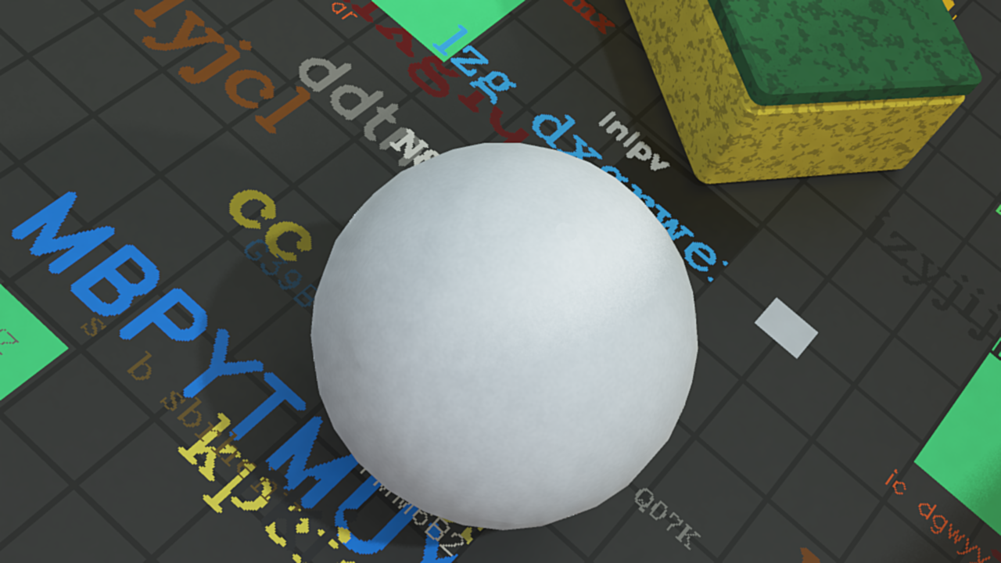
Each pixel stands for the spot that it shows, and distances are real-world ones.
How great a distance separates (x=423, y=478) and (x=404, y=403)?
1.4cm

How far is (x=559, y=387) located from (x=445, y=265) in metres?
0.026

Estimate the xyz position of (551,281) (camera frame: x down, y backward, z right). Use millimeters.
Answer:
(0, -220, 8)

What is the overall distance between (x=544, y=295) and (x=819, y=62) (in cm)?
11.8

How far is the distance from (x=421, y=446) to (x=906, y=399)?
0.133 meters

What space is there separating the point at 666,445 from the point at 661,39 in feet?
0.328

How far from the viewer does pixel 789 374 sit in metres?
0.308

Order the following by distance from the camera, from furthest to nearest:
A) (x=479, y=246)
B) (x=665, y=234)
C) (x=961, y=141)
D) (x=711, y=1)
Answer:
(x=961, y=141) → (x=711, y=1) → (x=665, y=234) → (x=479, y=246)

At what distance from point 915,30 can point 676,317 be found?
0.126 m

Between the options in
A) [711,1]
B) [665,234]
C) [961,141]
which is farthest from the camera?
[961,141]

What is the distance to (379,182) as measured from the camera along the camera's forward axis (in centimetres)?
30.2

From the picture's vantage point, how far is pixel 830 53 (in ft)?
1.016

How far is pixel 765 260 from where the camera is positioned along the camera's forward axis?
322 mm

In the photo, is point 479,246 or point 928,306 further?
point 928,306

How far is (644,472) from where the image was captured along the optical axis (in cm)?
28.5

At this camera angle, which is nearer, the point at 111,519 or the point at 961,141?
the point at 111,519

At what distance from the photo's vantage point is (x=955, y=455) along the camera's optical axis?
309 millimetres

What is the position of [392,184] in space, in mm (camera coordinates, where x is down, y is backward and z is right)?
(-16, -242, -18)

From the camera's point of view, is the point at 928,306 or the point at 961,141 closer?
the point at 928,306

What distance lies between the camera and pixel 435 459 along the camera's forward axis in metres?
0.226

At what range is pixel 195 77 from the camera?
0.993 feet

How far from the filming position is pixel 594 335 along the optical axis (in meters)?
0.221

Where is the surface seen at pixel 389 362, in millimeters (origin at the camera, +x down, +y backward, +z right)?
(13, -224, -17)
